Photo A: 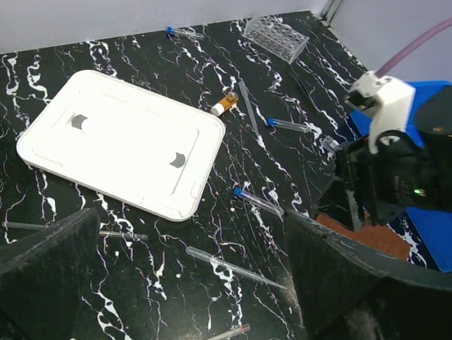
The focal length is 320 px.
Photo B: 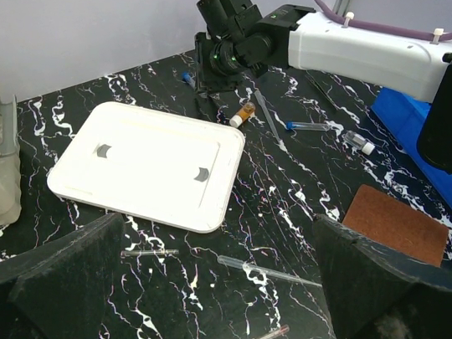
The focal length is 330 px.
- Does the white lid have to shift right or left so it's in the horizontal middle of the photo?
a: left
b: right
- b
